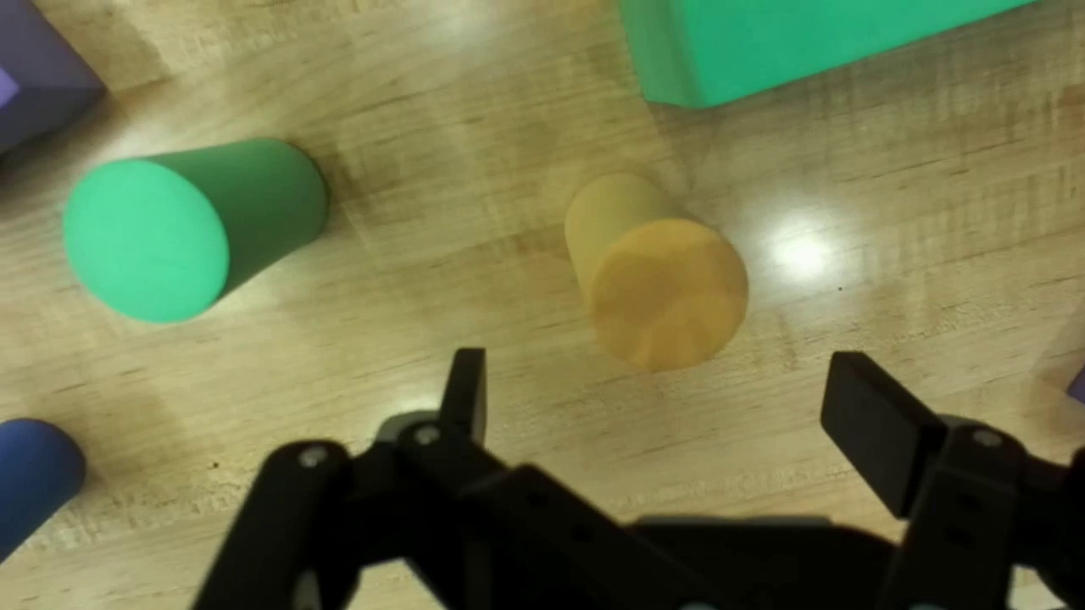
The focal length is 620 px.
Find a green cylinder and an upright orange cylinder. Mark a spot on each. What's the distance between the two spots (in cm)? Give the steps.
Green cylinder: pixel (145, 241), depth ≈ 14.2 cm
Upright orange cylinder: pixel (670, 291), depth ≈ 14.1 cm
Gap across the image ≈ 12.0 cm
Depth gap = 14.2 − 14.1 = 0.1 cm
Total distance = √(gap across the image² + depth gap²) = √(12.0² + 0.1²) = 12.0 cm
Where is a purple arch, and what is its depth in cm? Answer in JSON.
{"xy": [38, 94], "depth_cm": 17.5}
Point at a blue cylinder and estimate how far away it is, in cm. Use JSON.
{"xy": [34, 474], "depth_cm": 22.2}
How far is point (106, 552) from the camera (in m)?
0.257
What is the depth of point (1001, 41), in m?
0.200
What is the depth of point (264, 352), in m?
0.231
